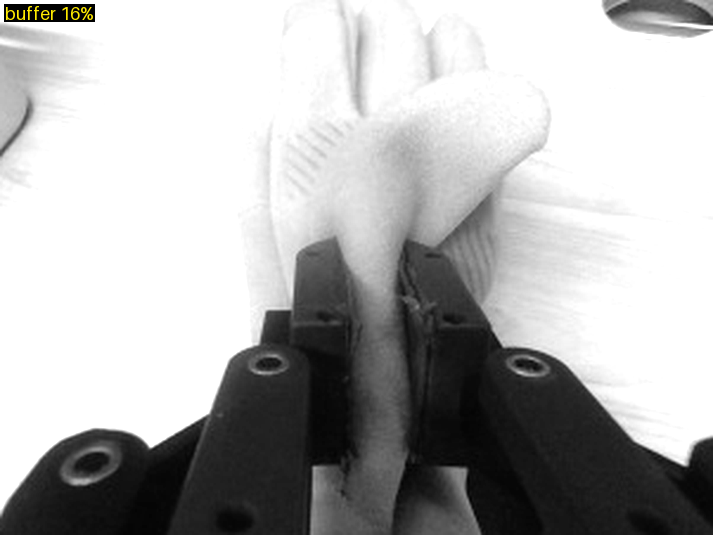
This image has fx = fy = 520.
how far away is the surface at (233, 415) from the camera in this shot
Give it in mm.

~61 millimeters

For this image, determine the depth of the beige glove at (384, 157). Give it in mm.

~120 millimeters

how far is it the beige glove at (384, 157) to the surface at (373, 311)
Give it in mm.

~41 millimeters

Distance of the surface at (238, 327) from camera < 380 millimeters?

yes

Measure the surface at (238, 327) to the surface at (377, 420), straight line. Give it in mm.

~114 millimeters

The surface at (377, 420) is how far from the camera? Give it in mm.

~91 millimeters

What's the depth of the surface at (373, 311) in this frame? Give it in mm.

~97 millimeters

